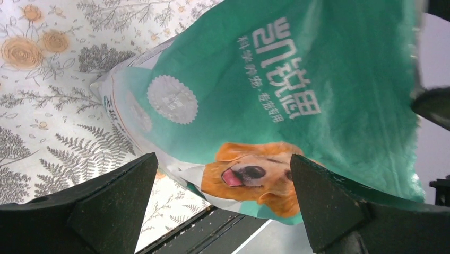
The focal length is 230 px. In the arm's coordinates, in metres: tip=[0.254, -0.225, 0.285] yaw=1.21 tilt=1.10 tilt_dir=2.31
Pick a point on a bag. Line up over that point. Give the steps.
Bag: at (282, 80)
Going straight down, the gripper lands at: (168, 152)
Offset right in the image: about 0.006 m
Offset up in the image: about 0.045 m
Image right, in the arm's axes = (cos(yaw), sin(yaw)) = (cos(1.21), sin(1.21)) = (0.353, 0.936)
Image up, in the arm's axes = (-sin(yaw), cos(yaw)) = (-0.936, 0.353)
Move = offset right * image right + offset up * image up = 0.006 * (0.353, 0.936) + 0.045 * (-0.936, 0.353) = (-0.040, 0.022) m
New position = tip + move = (0.254, -0.225) + (-0.040, 0.022) = (0.214, -0.203) m
Distance to move = sqrt((-0.040)^2 + 0.022^2) = 0.046 m
Lined up to begin with (within 0.02 m)? 0.046 >= 0.02, so no
